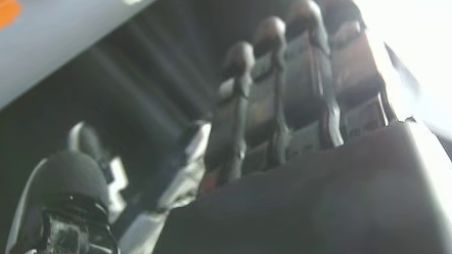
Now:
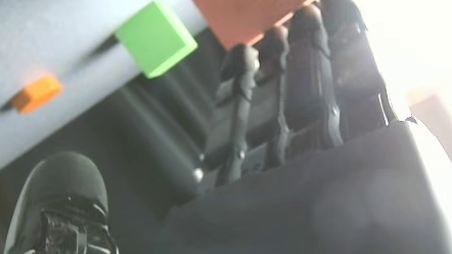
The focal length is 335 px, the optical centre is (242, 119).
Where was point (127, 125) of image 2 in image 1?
[102, 89]
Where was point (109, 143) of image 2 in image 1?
[85, 109]
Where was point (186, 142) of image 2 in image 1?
[166, 106]
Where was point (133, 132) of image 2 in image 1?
[109, 96]
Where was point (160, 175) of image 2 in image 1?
[141, 140]
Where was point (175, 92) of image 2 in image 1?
[151, 54]
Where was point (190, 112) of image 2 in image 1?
[168, 74]
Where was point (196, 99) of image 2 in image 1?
[174, 61]
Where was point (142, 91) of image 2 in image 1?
[116, 53]
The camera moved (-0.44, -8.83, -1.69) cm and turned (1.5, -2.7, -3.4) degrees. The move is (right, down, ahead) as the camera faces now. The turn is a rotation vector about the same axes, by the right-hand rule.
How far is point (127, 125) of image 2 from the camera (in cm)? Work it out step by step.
In image 1: (102, 89)
Lens distortion: small
With the camera's turn undone = (102, 89) rotated by (-1.5, 2.7, 3.4) degrees = (122, 91)
Parallax in y = 91 - 125 = -34 px
Pixels from centre = 91 - 119 = -28 px
Depth = (focal length * move down - pixels from centre * move ahead) / parallax = (335 * (-8.83) - (-28) * (-1.69)) / (-34) = (-2958.05 - 47.32) / (-34) = -3005.37 / (-34) = 88.4 cm
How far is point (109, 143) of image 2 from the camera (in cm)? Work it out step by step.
In image 1: (85, 109)
Lens distortion: small
With the camera's turn undone = (85, 109) rotated by (-1.5, 2.7, 3.4) degrees = (105, 109)
Parallax in y = 109 - 143 = -34 px
Pixels from centre = 109 - 119 = -10 px
Depth = (focal length * move down - pixels from centre * move ahead) / parallax = (335 * (-8.83) - (-10) * (-1.69)) / (-34) = (-2958.05 - 16.9) / (-34) = -2974.95 / (-34) = 87.5 cm
